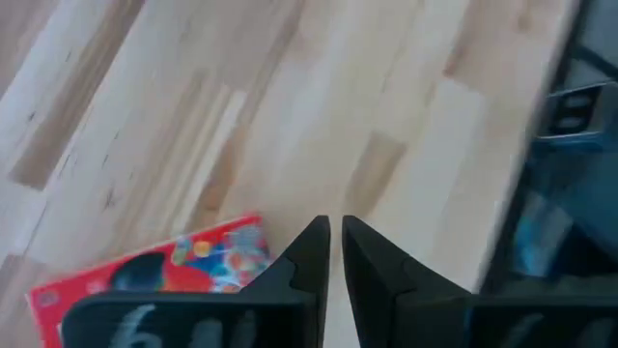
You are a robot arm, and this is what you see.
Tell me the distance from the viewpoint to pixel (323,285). approx. 2.5in
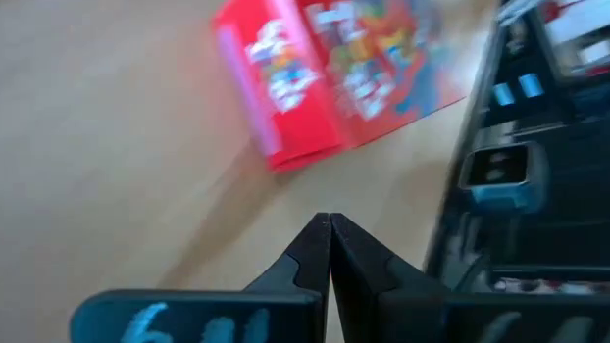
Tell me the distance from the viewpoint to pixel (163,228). approx. 4.1in
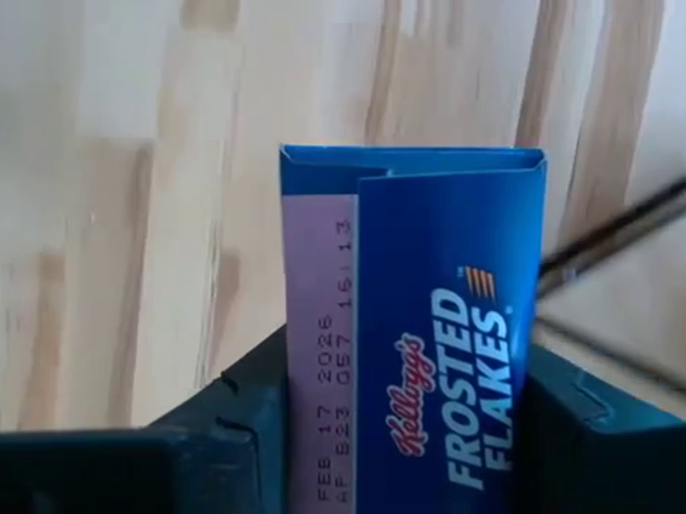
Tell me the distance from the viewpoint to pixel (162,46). approx. 10.3in
